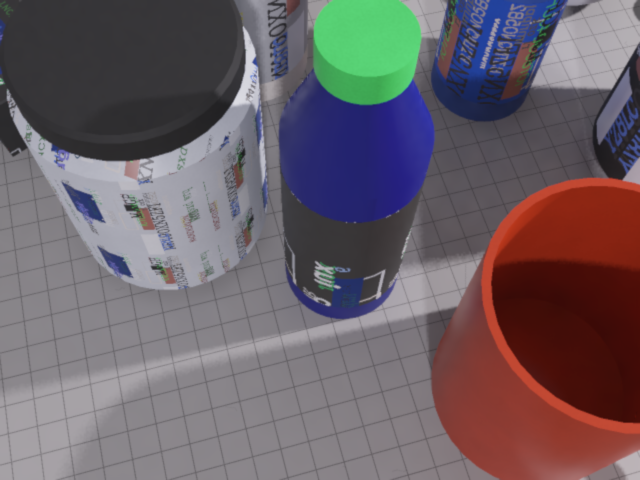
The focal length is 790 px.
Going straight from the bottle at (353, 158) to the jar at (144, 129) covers 2.6 inches.
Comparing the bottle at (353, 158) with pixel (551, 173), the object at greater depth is pixel (551, 173).
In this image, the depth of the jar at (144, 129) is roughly 9.9 inches.
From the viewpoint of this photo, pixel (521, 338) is 13.8 inches away.
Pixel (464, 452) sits 13.0 inches from the camera.
